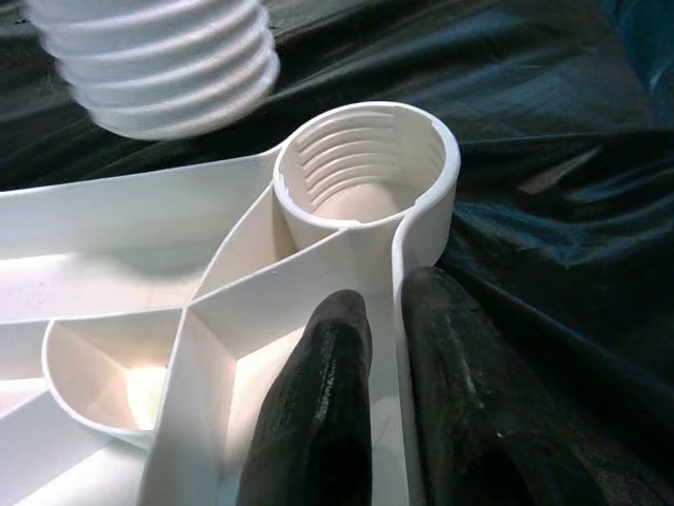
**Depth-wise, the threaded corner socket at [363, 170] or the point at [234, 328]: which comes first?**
The closer one is the point at [234, 328].

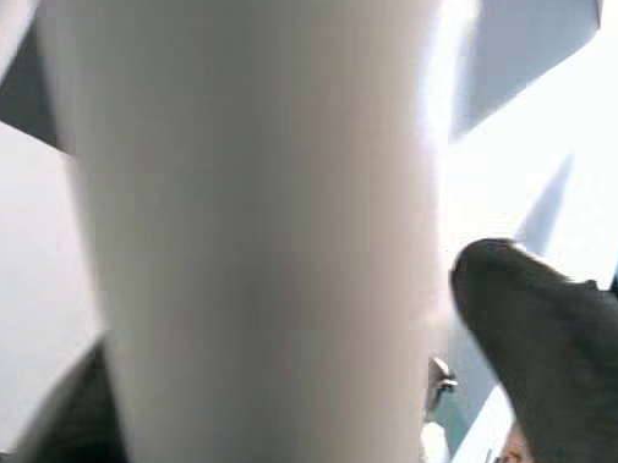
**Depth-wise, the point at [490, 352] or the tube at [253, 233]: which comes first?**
The closer one is the tube at [253, 233].

